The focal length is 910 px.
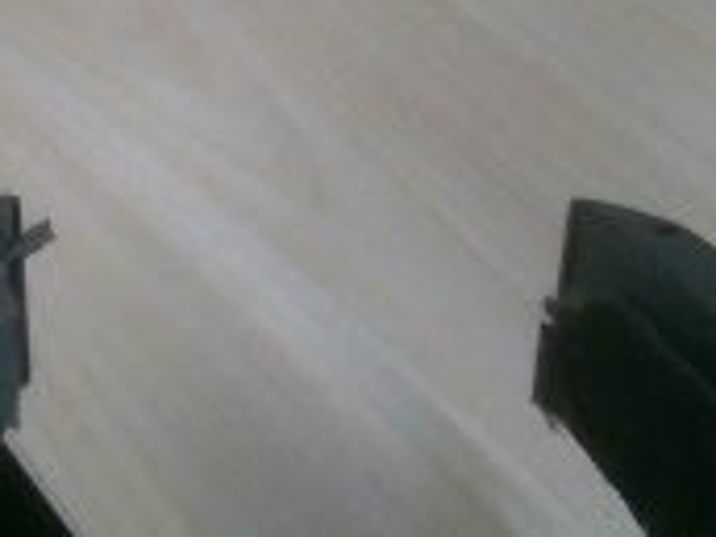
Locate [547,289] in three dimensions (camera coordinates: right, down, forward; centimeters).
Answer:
(2.8, 0.3, 14.6)

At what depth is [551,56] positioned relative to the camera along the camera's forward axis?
0.166 m

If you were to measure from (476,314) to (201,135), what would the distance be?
0.177ft

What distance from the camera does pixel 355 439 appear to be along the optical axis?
133mm

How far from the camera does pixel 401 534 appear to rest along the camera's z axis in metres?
0.128

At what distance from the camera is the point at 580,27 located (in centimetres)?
17.0

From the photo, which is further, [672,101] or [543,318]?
[672,101]

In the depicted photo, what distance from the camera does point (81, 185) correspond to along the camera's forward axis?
0.480ft

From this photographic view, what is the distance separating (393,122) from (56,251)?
6.1 cm

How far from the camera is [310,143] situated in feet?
0.504

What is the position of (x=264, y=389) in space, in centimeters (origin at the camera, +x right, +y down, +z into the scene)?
(-1.4, 1.8, 13.4)

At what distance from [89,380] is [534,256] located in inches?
2.81

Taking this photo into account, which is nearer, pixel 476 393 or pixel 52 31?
pixel 476 393

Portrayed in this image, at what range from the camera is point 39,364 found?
132mm

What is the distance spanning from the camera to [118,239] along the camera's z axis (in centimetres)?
14.3

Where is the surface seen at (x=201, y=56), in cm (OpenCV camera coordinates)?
(-2.8, -3.8, 16.0)

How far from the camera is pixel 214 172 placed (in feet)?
0.491

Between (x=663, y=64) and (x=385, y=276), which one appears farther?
(x=663, y=64)

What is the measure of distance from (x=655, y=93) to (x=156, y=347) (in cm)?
9.6

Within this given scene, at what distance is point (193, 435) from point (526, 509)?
47mm

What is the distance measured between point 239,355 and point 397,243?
0.031m
